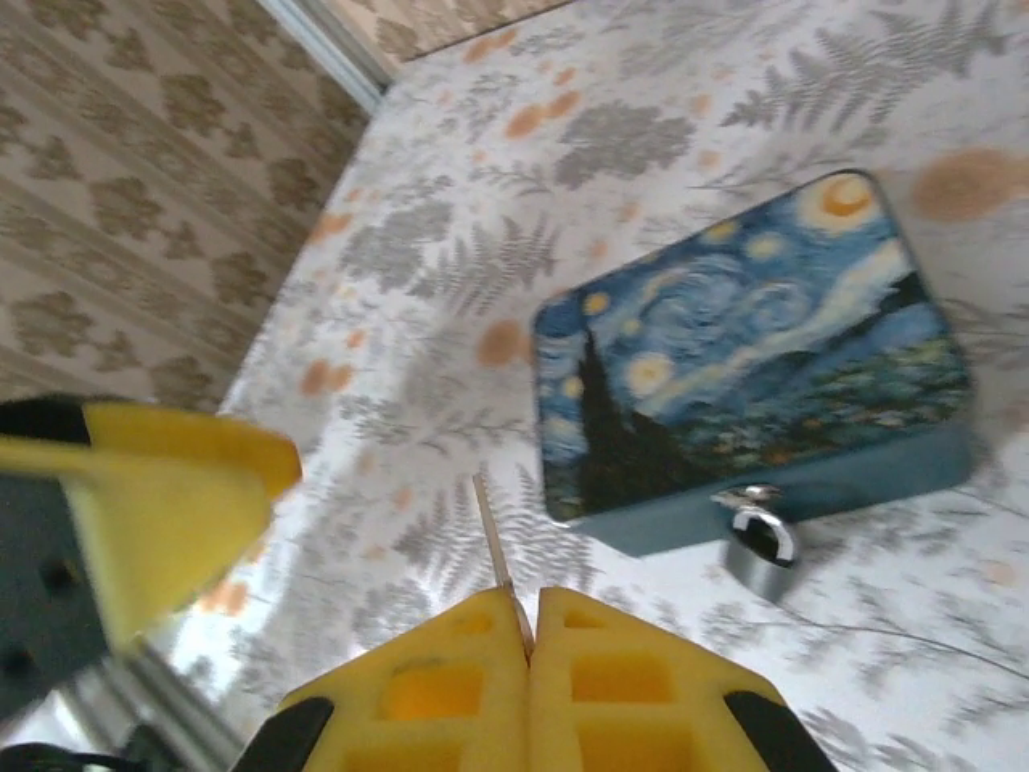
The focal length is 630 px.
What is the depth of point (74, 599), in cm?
11.9
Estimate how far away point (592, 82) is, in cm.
54.3
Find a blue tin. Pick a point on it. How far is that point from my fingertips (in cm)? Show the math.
Where the fingertips would meet: pixel (527, 624), depth ≈ 9.3 cm
Blue tin: pixel (756, 346), depth ≈ 26.2 cm
Forward = object depth - fingertip depth = 26.2 - 9.3 = 16.9 cm
Right of the fingertips ≈ 9.8 cm
Down from the fingertips ≈ -5.2 cm
Distance = √(forward² + right² + down²) = √(16.9² + 9.8² + (-5.2)²) = 20.2 cm
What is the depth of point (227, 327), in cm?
74.8
